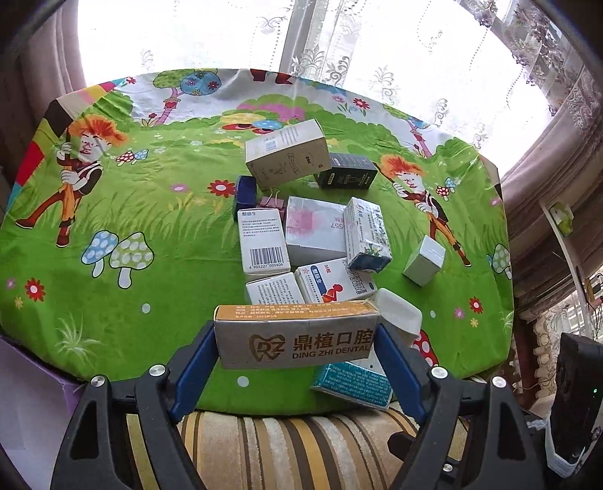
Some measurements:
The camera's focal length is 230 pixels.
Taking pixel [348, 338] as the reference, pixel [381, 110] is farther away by 0.37 metres.
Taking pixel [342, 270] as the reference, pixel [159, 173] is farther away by 0.07 metres.
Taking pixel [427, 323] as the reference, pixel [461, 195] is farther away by 0.13 metres.
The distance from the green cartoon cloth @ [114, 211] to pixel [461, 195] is 0.59 metres.
